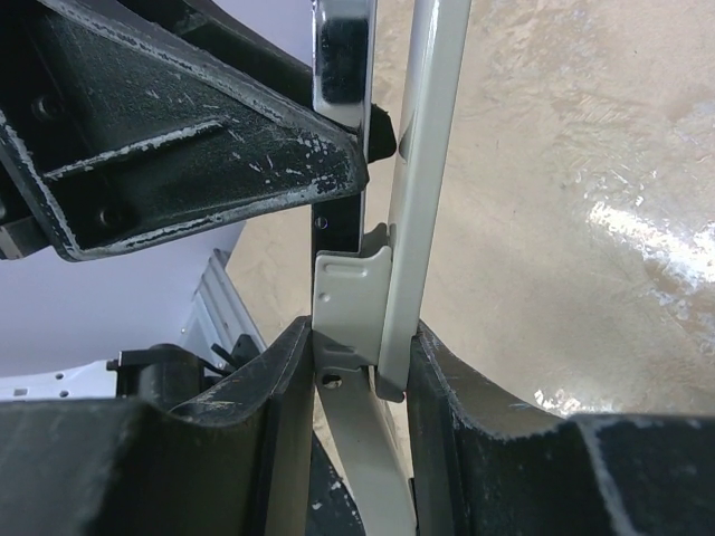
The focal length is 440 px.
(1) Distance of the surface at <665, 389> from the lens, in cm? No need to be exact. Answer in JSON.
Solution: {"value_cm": 21}
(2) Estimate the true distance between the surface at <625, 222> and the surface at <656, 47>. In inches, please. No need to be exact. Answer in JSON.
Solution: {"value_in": 4}
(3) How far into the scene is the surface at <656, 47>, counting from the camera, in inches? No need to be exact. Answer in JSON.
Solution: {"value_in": 10}
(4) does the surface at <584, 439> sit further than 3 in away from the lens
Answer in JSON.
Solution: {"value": false}
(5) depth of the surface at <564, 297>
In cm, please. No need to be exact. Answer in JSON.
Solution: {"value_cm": 26}
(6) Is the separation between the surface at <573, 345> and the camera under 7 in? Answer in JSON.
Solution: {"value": false}
